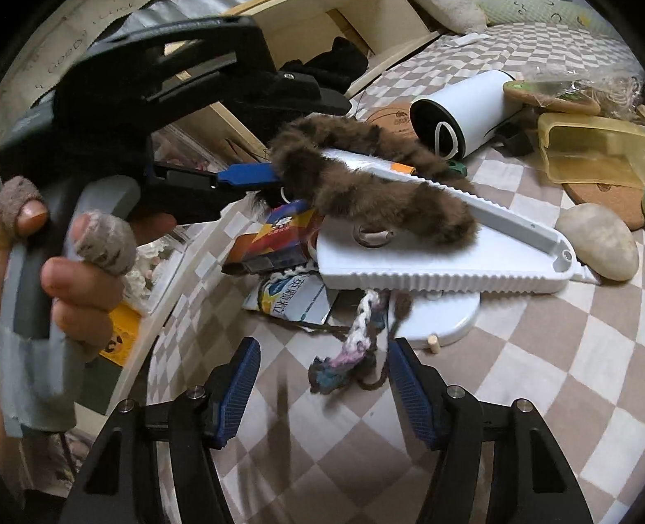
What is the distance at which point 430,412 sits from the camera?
6.2 centimetres

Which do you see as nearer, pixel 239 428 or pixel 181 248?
pixel 239 428

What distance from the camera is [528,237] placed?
0.110 metres

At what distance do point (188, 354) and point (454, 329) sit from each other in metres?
0.270

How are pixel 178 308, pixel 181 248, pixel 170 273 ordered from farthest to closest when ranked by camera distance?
1. pixel 181 248
2. pixel 170 273
3. pixel 178 308

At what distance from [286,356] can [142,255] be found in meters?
0.374

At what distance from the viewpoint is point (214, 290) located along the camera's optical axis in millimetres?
294

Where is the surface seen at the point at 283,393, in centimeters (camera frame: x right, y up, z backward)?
(-2.6, -8.8, -15.3)

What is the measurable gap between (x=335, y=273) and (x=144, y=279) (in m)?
0.412

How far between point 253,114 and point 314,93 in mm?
403

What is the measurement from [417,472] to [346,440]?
0.145 ft

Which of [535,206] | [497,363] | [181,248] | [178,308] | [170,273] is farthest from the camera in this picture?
[181,248]

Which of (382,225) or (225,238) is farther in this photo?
(225,238)

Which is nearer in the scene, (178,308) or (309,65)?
(178,308)

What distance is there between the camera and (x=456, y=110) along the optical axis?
0.158 meters

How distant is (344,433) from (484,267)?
0.380ft

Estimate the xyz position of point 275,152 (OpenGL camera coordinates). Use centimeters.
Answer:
(-3.1, 7.3, -15.6)

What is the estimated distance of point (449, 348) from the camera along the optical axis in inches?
4.63

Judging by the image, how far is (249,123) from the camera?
1.413 ft

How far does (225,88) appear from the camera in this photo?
0.280 feet

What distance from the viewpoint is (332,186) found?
129 millimetres

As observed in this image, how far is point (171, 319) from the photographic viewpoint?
1.111 feet

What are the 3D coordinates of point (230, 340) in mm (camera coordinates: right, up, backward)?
(-86, -72, -218)
